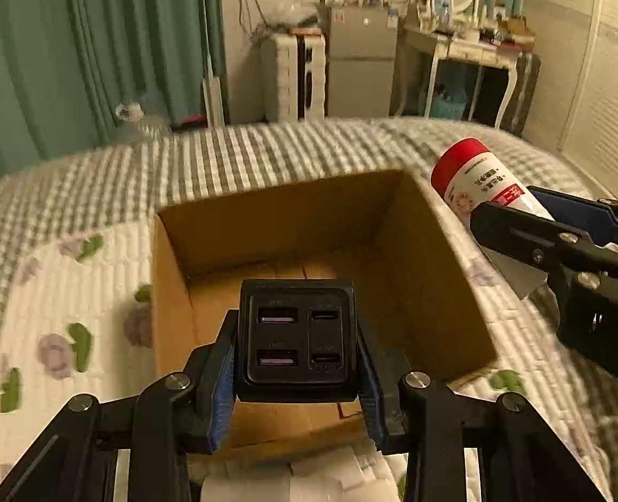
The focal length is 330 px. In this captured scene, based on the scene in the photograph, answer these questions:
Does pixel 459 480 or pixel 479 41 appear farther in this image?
pixel 479 41

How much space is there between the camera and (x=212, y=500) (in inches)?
6.85

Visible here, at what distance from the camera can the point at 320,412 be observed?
0.27m

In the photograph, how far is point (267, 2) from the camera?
154.6cm

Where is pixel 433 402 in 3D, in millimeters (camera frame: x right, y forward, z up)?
(29, 67, -35)

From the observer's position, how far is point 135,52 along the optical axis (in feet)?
5.16

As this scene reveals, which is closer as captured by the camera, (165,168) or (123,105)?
(165,168)

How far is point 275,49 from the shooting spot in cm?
142.3

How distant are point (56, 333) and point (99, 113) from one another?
2.04 metres

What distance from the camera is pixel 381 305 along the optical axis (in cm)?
32.7

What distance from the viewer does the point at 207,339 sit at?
29.5cm

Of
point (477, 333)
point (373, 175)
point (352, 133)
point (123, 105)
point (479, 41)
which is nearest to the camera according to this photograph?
point (477, 333)

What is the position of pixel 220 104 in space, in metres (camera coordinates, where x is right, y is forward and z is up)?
(-0.576, 1.967, 0.960)

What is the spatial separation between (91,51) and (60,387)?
82.78 inches

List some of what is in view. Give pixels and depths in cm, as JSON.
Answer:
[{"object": "black USB charger block", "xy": [296, 336], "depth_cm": 9.8}, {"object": "open cardboard box", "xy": [436, 264], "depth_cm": 26.1}, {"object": "quilted bed", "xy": [55, 297], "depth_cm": 28.0}, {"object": "white plug adapter", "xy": [287, 496], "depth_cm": 17.8}]

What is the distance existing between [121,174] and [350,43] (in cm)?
154.5

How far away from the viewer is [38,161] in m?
1.06

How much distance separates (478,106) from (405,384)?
9.026 ft
